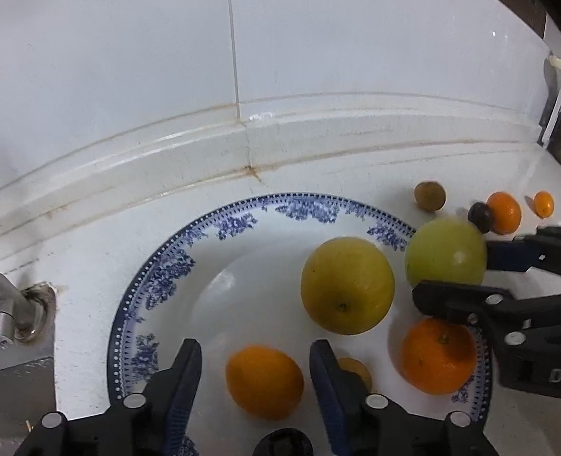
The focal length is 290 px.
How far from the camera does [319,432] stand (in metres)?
0.109

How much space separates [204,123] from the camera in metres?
0.228

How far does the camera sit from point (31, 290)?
166 millimetres

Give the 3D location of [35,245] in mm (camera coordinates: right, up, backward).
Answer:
(-221, -6, -196)

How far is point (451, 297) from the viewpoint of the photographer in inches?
4.47

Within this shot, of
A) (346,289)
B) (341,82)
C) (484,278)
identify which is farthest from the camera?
(341,82)

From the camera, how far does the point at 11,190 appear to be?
6.67 inches

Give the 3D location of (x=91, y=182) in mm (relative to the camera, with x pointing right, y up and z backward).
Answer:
(-152, 43, -201)

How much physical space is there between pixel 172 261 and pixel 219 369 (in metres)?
0.075

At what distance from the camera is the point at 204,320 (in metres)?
0.150

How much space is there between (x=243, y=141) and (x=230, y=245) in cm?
10.3

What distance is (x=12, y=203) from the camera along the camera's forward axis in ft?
0.564

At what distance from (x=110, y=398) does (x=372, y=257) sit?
0.147 meters

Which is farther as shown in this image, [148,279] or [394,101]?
[394,101]

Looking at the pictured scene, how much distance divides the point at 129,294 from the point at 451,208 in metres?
0.274

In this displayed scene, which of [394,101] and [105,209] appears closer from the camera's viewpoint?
[105,209]

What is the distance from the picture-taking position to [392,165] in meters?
0.287

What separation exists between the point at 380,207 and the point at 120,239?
212 millimetres

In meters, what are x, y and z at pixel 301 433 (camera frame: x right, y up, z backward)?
(0.010, -0.084, -0.098)

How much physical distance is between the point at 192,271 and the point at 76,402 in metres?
0.109

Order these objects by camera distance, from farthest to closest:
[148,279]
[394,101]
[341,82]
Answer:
[394,101]
[341,82]
[148,279]

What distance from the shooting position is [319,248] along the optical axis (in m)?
0.143

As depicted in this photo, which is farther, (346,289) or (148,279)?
(148,279)
